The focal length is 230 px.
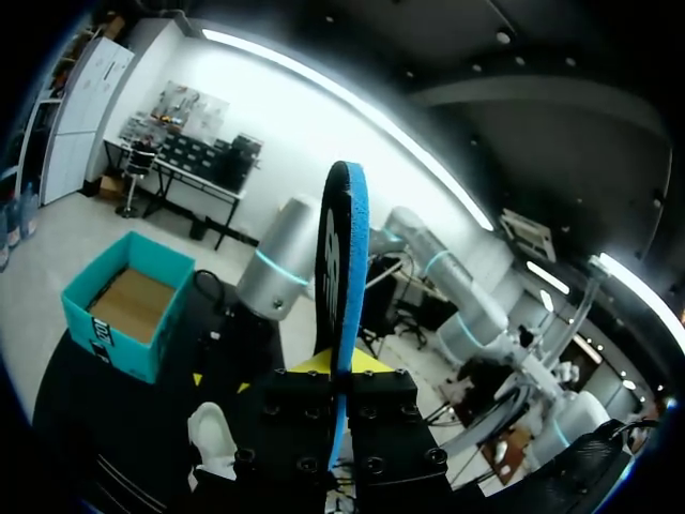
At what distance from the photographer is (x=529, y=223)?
250.7 cm

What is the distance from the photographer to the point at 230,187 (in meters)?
2.306

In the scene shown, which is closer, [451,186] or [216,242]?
[216,242]

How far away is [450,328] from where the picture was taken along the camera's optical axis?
19.54 inches

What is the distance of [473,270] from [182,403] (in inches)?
209.55

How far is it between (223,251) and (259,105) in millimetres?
1989

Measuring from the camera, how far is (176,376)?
1.338 ft

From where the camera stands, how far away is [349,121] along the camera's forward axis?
2747 mm

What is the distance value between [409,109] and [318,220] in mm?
3209

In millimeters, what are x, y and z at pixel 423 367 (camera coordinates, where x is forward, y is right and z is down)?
(2779, 1115, 1462)

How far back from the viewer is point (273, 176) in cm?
278.7

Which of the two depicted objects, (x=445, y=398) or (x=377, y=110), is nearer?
(x=445, y=398)

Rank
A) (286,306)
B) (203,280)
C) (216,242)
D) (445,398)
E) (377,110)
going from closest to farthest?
(286,306)
(203,280)
(445,398)
(377,110)
(216,242)

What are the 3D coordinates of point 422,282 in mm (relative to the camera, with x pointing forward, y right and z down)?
(4106, 1496, 364)

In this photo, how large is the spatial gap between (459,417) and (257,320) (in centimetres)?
122.1

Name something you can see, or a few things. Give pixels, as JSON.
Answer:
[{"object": "insole", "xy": [345, 268]}]

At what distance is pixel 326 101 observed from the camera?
2.533 metres

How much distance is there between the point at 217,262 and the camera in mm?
2315
